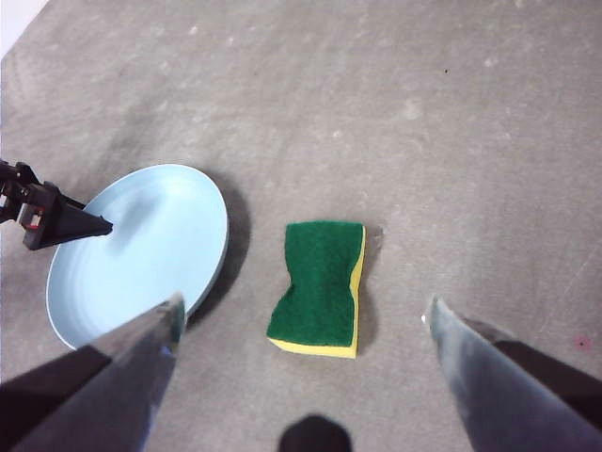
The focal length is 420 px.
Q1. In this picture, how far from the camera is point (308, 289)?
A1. 32.7 cm.

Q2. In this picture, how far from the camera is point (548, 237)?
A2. 31.6 cm.

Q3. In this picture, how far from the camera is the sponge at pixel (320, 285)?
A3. 32.3 cm.

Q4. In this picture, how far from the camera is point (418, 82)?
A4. 43.0 cm.

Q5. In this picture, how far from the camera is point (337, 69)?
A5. 47.9 cm.

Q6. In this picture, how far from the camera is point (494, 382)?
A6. 9.7 cm.

